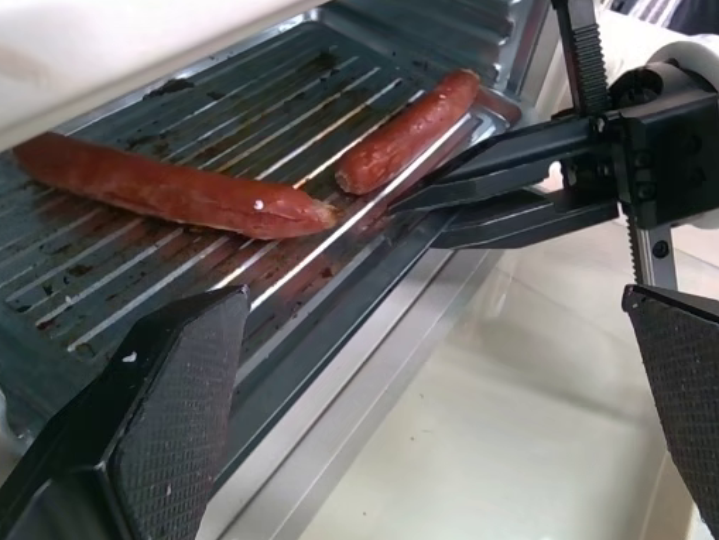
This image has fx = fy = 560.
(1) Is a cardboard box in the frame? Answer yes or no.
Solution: No.
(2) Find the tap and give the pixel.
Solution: I don't see any tap in this image.
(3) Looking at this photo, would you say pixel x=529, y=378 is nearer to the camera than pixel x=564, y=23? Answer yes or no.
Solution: No.
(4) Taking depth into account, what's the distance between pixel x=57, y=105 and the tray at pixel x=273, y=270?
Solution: 0.13m.
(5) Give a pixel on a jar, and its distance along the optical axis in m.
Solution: I'd need a view that shows the jar, and this one doesn't.
